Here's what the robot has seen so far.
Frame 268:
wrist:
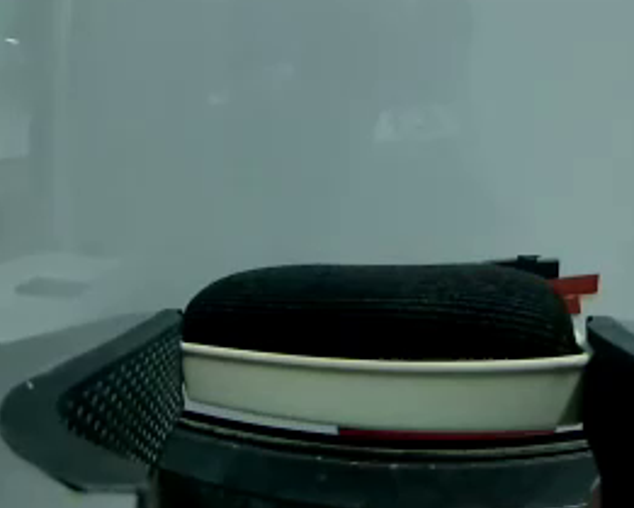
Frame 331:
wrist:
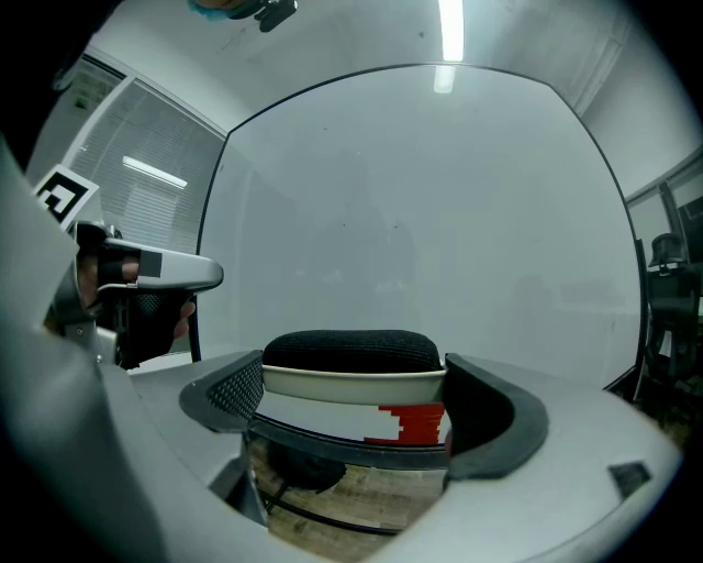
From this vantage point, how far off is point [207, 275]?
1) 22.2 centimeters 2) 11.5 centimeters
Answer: 2) 11.5 centimeters
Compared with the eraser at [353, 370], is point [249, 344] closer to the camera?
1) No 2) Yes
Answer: 1) No
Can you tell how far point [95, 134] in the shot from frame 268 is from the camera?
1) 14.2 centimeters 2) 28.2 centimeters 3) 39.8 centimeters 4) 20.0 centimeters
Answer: 4) 20.0 centimeters
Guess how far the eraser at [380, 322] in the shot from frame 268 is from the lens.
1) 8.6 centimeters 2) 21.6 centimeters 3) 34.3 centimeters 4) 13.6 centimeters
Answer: 1) 8.6 centimeters
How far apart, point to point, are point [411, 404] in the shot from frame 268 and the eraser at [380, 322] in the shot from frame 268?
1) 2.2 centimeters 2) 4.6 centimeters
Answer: 1) 2.2 centimeters
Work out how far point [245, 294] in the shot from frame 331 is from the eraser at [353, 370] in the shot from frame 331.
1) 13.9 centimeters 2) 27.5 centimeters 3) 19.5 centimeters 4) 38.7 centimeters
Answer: 2) 27.5 centimeters
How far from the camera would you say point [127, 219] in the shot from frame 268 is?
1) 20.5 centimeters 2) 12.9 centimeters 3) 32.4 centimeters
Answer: 1) 20.5 centimeters
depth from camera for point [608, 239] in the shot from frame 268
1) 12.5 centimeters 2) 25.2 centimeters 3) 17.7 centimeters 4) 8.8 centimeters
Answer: 1) 12.5 centimeters
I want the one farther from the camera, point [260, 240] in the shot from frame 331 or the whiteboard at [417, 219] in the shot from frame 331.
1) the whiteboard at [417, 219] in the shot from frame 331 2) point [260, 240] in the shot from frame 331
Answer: 2) point [260, 240] in the shot from frame 331
